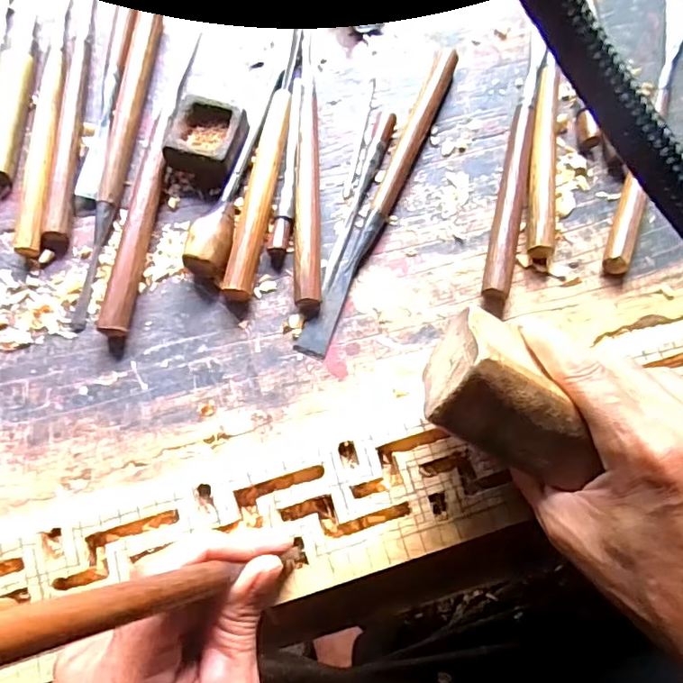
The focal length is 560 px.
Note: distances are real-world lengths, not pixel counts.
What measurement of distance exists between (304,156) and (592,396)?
0.837 ft

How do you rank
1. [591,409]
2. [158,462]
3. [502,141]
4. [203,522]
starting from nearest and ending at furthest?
[591,409] → [203,522] → [158,462] → [502,141]

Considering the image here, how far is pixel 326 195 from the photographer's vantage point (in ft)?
1.315

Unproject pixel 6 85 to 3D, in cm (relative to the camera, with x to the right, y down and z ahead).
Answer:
(-24.2, -18.6, 40.8)

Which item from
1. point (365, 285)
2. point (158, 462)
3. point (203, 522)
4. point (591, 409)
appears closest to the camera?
point (591, 409)

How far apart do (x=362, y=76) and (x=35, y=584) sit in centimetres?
39.7

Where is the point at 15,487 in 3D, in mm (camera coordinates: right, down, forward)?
(-192, 86, 332)

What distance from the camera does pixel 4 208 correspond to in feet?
1.284

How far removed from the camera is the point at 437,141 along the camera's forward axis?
41.6 cm

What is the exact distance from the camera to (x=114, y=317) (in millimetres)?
350

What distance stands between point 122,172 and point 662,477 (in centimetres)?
37.0

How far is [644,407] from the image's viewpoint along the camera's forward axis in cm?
25.3

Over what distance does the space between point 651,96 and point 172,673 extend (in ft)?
1.600

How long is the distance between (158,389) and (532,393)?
0.226m

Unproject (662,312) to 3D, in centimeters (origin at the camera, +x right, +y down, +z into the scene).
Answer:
(21.7, -2.0, 38.0)

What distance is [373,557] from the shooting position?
300 millimetres

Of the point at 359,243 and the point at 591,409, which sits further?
the point at 359,243

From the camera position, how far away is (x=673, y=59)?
1.442ft

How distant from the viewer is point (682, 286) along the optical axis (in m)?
0.385

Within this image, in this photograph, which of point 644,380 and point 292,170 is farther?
point 292,170

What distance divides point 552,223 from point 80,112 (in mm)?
343

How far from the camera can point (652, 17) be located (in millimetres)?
458

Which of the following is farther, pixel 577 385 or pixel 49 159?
pixel 49 159
